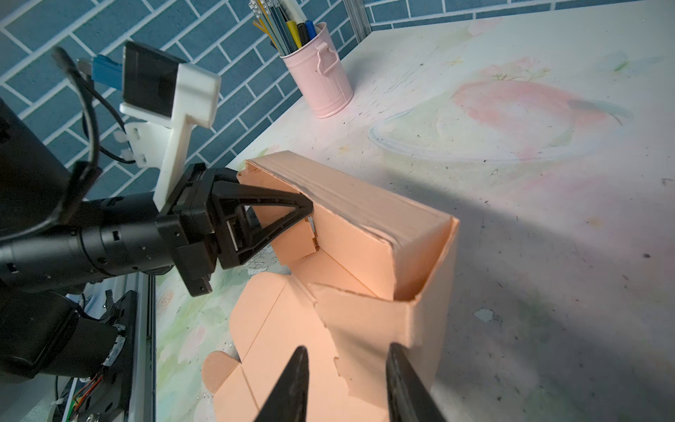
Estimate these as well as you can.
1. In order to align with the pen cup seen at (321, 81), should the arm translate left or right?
To bring the tool in line with the pen cup seen at (321, 81), nudge it left.
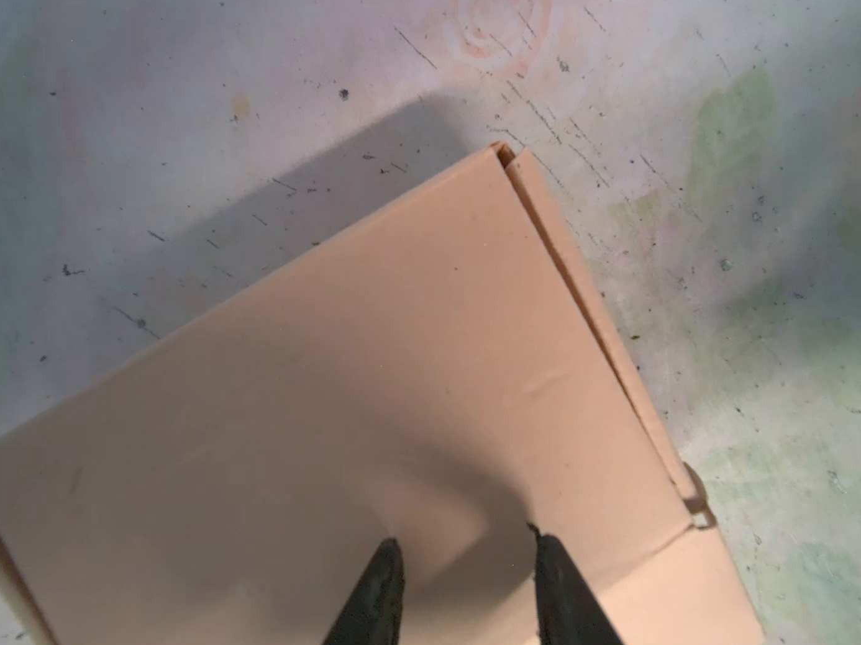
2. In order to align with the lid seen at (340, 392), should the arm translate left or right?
To bring the tool in line with the lid seen at (340, 392), nudge it left.
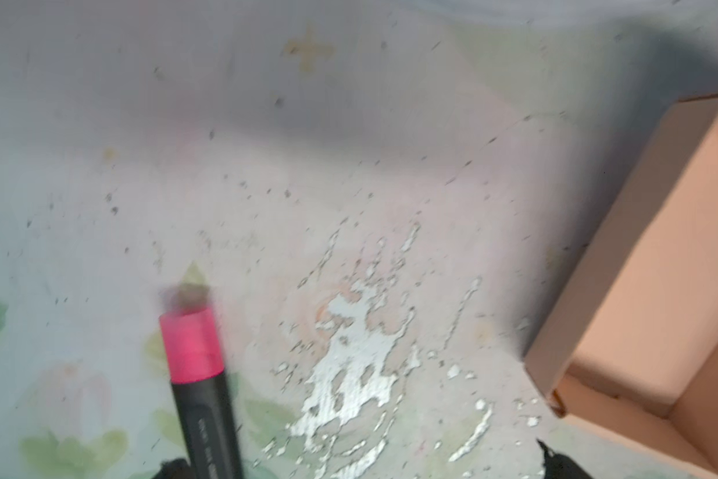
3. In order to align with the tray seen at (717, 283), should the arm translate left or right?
To bring the tool in line with the tray seen at (717, 283), nudge it right.
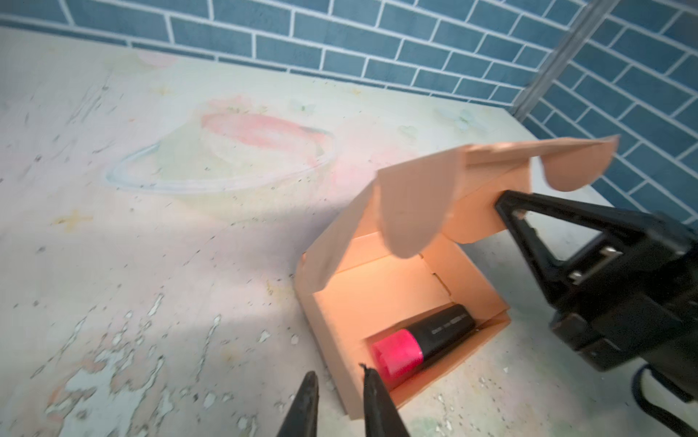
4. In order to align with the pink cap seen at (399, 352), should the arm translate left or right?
To bring the tool in line with the pink cap seen at (399, 352), nudge it right.
